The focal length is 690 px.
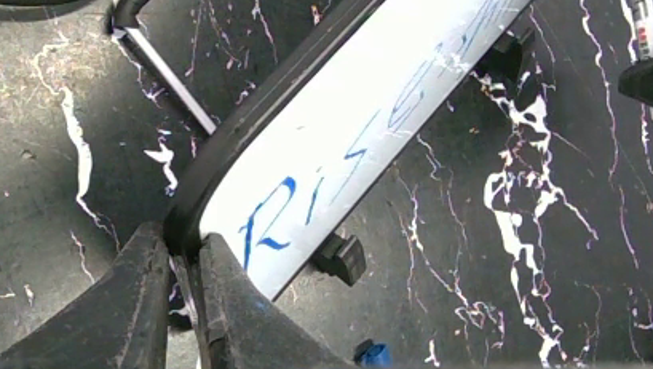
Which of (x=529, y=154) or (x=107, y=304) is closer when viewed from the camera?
(x=107, y=304)

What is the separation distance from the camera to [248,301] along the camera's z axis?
0.100 meters

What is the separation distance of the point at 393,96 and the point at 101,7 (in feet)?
0.505

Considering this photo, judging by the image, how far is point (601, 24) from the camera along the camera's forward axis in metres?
0.453

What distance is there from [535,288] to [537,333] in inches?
1.02

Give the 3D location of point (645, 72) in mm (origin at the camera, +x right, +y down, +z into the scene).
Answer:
(159, -58, 385)

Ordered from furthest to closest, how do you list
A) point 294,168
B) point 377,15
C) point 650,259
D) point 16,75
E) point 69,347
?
point 650,259 → point 16,75 → point 294,168 → point 377,15 → point 69,347

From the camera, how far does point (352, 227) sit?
1.196 ft

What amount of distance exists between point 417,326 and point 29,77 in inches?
9.38

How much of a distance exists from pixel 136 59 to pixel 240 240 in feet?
0.545

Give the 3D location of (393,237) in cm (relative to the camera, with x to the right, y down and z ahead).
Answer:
(3.3, 2.7, 37.8)

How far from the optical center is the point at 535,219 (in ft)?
1.406

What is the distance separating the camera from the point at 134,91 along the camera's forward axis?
1.001ft

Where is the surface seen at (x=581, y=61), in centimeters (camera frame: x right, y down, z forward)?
(15.0, -7.4, 44.5)

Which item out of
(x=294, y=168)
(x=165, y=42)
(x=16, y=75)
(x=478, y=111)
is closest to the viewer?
(x=294, y=168)

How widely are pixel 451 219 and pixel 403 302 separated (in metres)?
0.053

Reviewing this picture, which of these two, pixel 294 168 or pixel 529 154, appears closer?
pixel 294 168

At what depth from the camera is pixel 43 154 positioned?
0.933 ft

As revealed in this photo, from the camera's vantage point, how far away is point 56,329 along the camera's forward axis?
0.085 metres

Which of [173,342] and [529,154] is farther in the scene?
[529,154]

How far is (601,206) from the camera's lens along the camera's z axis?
45.5 centimetres

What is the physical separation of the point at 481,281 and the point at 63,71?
0.837 ft

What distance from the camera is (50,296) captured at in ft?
0.944
